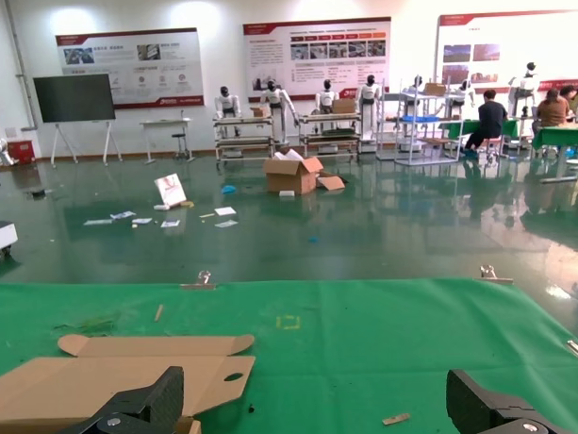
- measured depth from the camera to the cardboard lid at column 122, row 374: 493 millimetres
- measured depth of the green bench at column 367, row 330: 593 millimetres
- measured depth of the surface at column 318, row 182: 4822 millimetres
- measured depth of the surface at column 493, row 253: 2939 millimetres
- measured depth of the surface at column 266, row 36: 6772 millimetres
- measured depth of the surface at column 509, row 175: 5265 millimetres
